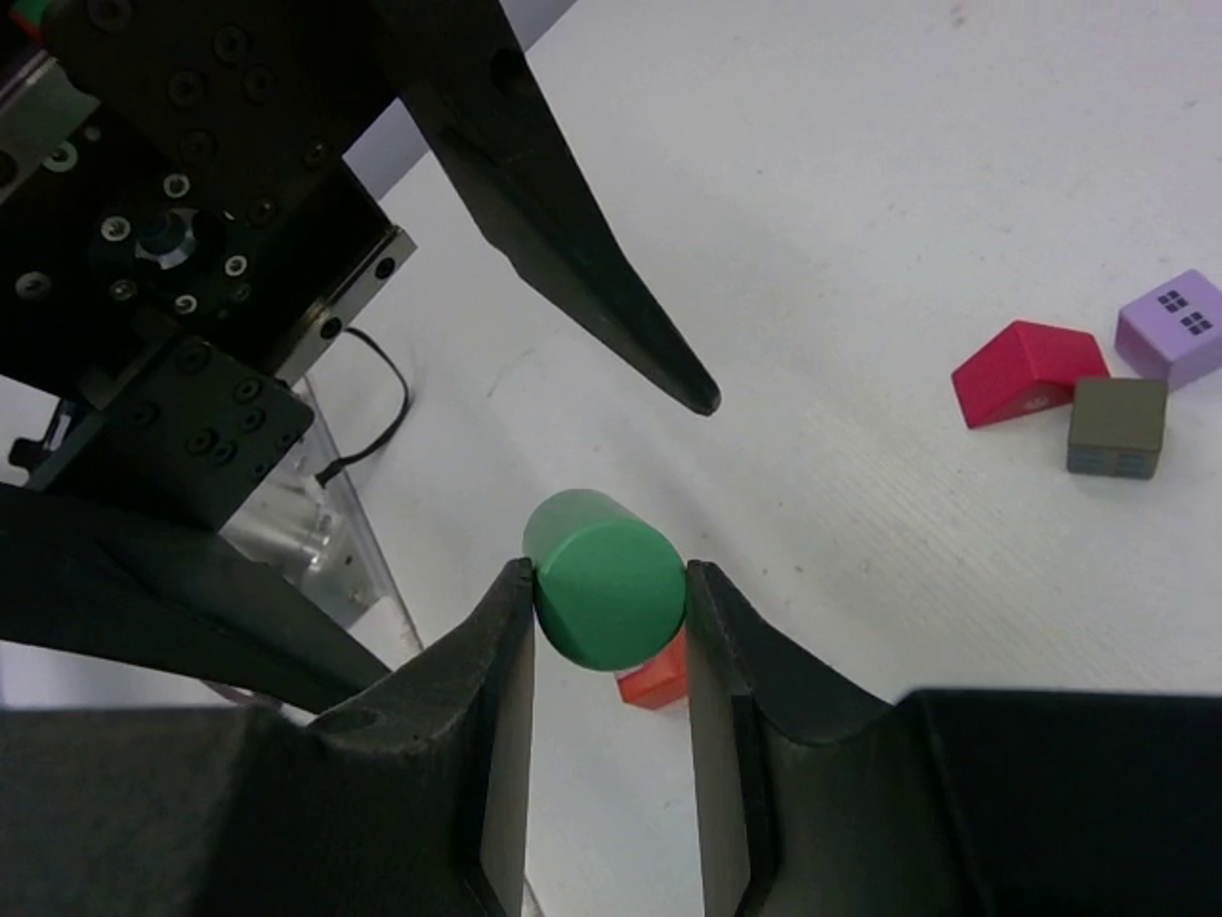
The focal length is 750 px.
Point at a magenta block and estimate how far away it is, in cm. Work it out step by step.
Position in the image: (1028, 371)
Endpoints: (1012, 324), (1041, 409)
Span in pixels = √((1041 − 1012)² + (409 − 324)²) = 90 px
True span ≈ 3.7 cm
Depth = focal length × true span ÷ span in pixels = 750 × 3.7 ÷ 90 = 30.8 cm
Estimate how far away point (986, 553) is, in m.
0.302
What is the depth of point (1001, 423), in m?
0.319
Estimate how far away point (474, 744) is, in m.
0.065
